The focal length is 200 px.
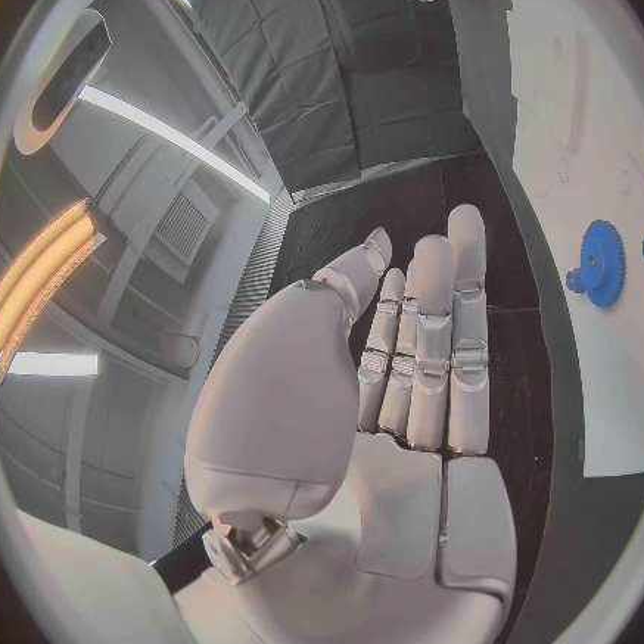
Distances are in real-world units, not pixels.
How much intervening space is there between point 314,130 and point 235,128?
190.8cm

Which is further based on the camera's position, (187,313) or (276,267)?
(187,313)

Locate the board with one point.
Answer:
(599, 93)

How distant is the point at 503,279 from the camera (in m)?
0.579

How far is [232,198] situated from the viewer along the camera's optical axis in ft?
6.764

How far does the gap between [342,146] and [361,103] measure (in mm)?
262

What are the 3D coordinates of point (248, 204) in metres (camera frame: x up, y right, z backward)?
(1.112, -0.890, -2.134)

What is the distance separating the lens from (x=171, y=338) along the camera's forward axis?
152.7 cm

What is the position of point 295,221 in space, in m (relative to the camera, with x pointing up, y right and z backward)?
(0.603, -0.205, -1.426)

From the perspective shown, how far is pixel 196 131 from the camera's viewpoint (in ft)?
5.108

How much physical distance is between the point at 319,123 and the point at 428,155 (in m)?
0.692

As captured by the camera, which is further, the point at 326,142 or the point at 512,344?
the point at 326,142

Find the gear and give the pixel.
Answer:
(600,266)

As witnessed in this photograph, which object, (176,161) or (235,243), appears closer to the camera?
(176,161)

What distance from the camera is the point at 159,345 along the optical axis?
1443 millimetres

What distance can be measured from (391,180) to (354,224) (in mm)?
346

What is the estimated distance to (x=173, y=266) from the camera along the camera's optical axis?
155.4 centimetres

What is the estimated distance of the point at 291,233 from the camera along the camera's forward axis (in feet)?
4.551

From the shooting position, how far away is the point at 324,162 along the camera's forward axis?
1.205 m
